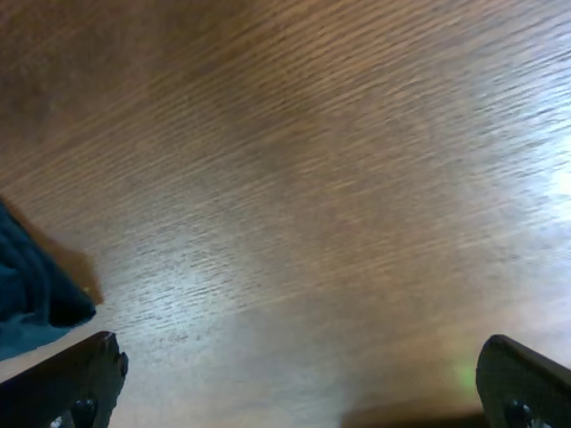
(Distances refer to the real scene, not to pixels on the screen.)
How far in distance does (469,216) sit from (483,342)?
3.08 inches

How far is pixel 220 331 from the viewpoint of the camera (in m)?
0.211

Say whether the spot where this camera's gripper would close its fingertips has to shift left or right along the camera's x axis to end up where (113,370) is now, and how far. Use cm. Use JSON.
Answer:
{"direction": "left", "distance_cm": 4.5}

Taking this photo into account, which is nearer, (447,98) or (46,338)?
(447,98)

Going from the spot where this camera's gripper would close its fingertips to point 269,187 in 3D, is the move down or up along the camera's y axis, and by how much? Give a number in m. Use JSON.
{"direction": "up", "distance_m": 0.045}

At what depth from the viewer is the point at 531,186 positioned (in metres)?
0.143

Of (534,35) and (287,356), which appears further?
(287,356)

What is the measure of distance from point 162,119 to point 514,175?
0.135 m

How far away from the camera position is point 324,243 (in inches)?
6.71

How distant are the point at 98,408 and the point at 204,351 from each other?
0.464ft

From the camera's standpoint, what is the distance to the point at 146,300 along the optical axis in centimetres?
20.6

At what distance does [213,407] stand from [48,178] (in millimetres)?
174

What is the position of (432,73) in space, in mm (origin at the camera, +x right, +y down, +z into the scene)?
(49, -47, 127)

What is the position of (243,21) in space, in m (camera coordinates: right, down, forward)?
(-0.014, -0.063, 0.126)

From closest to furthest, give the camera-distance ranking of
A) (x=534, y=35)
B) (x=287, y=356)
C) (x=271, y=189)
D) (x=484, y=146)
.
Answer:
(x=534, y=35) → (x=484, y=146) → (x=271, y=189) → (x=287, y=356)

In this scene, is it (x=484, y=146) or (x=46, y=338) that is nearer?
(x=484, y=146)

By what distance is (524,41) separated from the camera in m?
0.118

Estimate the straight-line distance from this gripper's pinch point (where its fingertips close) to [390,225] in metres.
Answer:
0.083

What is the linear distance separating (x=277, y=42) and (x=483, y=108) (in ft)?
0.243

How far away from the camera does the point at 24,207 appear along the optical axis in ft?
0.600

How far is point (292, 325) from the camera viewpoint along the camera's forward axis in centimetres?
20.1

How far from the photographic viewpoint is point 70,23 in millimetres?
134

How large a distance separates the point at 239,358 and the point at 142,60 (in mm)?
163

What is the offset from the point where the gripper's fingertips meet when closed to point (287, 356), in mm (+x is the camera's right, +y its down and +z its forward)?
(-2, 45, 121)

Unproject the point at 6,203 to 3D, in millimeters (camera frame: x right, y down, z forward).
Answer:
(-129, -5, 183)

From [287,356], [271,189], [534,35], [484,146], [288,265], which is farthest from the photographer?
[287,356]

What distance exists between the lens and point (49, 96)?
15.1cm
